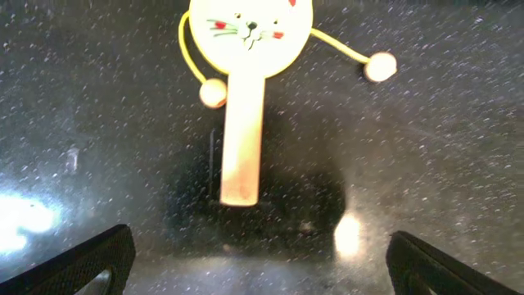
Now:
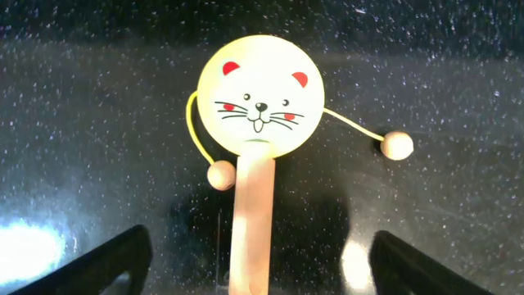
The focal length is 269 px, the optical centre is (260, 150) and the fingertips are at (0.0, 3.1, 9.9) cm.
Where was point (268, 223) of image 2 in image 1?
[258, 134]
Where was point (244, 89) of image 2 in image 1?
[235, 8]
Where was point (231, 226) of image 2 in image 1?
[222, 139]
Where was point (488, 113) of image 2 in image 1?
[469, 39]
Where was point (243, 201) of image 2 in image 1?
[234, 114]
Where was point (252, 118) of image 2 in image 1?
[243, 36]
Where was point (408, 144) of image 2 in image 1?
[391, 63]
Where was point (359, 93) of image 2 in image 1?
[347, 17]
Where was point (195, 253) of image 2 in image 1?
[189, 170]
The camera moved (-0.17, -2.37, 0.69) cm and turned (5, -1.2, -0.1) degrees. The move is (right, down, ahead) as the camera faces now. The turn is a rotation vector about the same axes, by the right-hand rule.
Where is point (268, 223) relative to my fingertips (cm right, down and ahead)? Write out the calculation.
In image 1: (258, 134)
Lens distortion: small
Without the rotation = (258, 134) rotated by (-5, 1.2, 0.1) degrees = (264, 157)
Disparity in y = 157 − 223 = -66 px
Pixels from centre = 157 − 150 = 7 px
Depth = (focal length × move down − pixels from centre × move ahead) / disparity = (269 × (-2.37) − 7 × 0.69) / (-66) = (-637.53 − 4.83) / (-66) = -642.36 / (-66) = 9.7 cm
Right of the camera = (x − centre x) × depth / focal length = (268 − 260) × 9.7 / 269 = 0.3 cm
Down from the camera = (y − centre y) × depth / focal length = (223 − 150) × 9.7 / 269 = 2.6 cm
Offset = (right, down, depth) − fingertips = (0.3, 2.6, 9.7) − (0.0, 3.1, 9.9) = (0.3, -0.5, -0.2) cm
Between the fingers? yes
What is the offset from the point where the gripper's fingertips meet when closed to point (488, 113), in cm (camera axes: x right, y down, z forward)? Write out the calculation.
In image 1: (469, 39)
Lens distortion: small
Without the rotation = (469, 39) rotated by (-5, 1.2, 0.1) degrees = (472, 64)
Disparity in y = 64 − 113 = -49 px
Pixels from centre = 64 − 150 = -86 px
Depth = (focal length × move down − pixels from centre × move ahead) / disparity = (269 × (-2.37) − (-86) × 0.69) / (-49) = (-637.53 − (-59.34)) / (-49) = -578.19 / (-49) = 11.8 cm
Right of the camera = (x − centre x) × depth / focal length = (488 − 260) × 11.8 / 269 = 10.0 cm
Down from the camera = (y − centre y) × depth / focal length = (113 − 150) × 11.8 / 269 = -1.6 cm
Offset = (right, down, depth) − fingertips = (10.0, -1.6, 11.8) − (0.0, 3.1, 9.9) = (10.0, -4.7, 1.9) cm
Between the fingers? no
